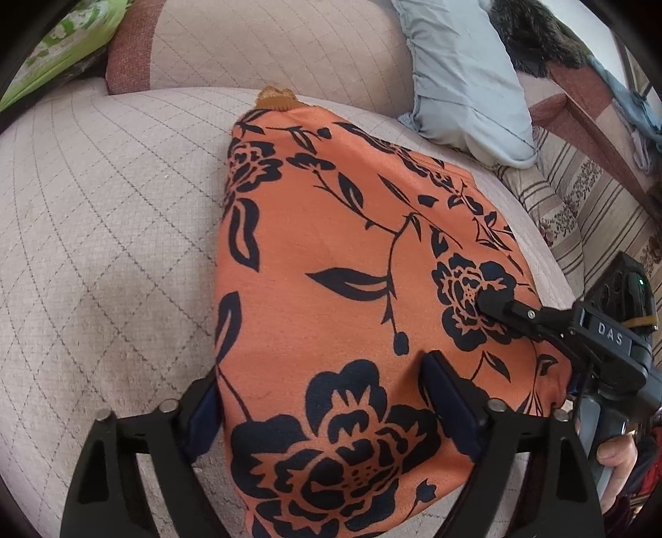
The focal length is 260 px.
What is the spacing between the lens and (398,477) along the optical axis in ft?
0.269

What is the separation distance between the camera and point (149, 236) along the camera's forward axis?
0.131 metres

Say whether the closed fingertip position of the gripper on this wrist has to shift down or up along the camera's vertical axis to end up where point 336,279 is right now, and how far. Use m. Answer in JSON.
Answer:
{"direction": "up", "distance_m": 0.037}

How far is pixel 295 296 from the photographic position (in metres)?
0.092

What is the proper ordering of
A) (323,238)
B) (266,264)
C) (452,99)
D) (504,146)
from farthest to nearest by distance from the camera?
(504,146)
(452,99)
(323,238)
(266,264)

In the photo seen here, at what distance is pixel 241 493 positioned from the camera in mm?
66

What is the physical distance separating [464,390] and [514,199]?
1.872ft

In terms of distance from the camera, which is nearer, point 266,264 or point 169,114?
point 266,264

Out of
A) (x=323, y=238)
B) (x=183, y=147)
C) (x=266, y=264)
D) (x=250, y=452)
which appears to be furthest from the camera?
(x=183, y=147)

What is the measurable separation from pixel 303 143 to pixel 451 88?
280mm

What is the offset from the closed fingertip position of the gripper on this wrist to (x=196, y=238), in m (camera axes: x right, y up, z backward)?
(-0.084, 0.064, -0.013)

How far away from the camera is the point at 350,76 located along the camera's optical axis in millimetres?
307

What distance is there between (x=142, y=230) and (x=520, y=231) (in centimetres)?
54.4

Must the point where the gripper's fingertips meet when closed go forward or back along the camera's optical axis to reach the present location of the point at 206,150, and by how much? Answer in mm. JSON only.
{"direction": "forward", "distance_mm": 54}

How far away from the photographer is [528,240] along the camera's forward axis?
380 millimetres

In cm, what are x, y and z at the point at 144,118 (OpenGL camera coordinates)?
(-20.3, 18.3, -17.7)

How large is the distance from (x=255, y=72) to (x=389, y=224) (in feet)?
1.075

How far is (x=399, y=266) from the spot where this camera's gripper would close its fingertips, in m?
0.058

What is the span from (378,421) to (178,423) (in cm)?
7.2

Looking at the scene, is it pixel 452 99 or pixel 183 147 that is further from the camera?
pixel 452 99

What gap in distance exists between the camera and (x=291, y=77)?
28.5 centimetres

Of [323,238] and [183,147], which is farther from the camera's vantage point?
[183,147]

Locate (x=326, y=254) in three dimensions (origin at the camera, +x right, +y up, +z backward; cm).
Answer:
(-0.1, 1.3, -11.4)

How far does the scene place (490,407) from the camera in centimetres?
6.5

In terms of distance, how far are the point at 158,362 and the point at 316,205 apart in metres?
0.116

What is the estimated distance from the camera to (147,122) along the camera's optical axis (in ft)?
0.575

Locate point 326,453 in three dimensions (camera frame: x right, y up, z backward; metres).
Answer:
(-0.001, -0.059, -0.074)
